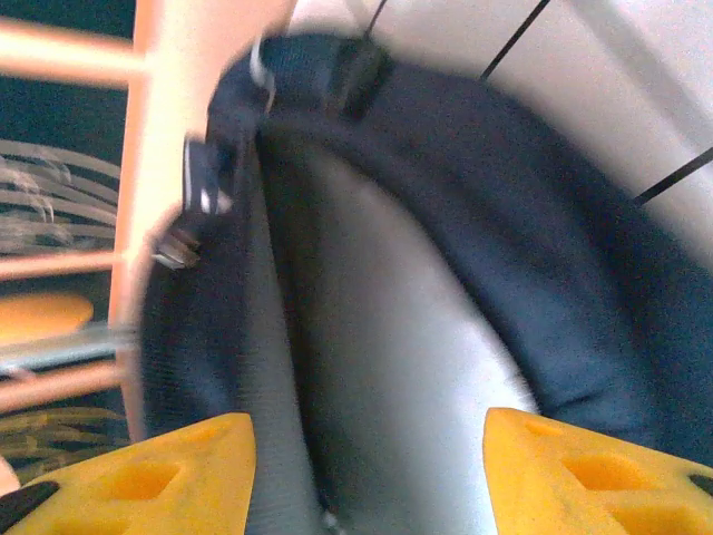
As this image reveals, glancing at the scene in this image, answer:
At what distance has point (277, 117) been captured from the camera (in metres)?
0.23

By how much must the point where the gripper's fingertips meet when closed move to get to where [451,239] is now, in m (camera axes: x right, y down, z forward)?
(0.036, -0.048, 0.082)

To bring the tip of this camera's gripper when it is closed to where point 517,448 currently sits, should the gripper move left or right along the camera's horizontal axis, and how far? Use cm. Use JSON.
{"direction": "right", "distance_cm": 2.5}

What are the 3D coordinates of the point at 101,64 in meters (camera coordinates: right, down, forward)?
(-0.230, -0.188, 0.394)

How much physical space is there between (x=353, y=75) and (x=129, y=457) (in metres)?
0.22

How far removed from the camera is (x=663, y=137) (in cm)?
16.9

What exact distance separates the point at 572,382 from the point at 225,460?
0.12m

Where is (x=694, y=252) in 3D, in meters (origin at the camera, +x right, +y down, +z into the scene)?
(0.127, -0.007, 0.164)

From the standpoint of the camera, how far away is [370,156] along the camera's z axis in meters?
0.20

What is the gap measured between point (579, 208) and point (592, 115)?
0.152 feet

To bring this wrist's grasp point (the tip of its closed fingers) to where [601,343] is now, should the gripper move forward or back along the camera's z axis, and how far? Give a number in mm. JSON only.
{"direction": "forward", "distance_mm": 60}

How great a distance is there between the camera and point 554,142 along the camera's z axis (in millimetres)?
190

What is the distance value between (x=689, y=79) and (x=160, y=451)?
8.05 inches

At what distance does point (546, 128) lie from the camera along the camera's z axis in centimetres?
19.4

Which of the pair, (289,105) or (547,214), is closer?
(547,214)

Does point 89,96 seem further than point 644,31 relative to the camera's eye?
Yes

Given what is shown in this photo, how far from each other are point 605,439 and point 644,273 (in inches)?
4.66

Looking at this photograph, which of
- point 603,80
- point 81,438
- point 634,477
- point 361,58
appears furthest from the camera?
point 81,438

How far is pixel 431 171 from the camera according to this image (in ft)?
0.63

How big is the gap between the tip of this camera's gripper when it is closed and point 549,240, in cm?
11.4

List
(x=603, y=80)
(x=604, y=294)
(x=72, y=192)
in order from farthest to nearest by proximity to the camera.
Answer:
1. (x=72, y=192)
2. (x=603, y=80)
3. (x=604, y=294)

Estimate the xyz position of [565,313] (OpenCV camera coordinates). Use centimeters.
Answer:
(7.5, 1.5, 15.6)

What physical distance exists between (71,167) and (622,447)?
564 millimetres

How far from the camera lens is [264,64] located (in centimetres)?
26.4

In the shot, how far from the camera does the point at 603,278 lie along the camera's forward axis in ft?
0.54

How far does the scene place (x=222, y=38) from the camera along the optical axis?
40.9cm

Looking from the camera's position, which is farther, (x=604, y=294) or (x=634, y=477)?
(x=604, y=294)
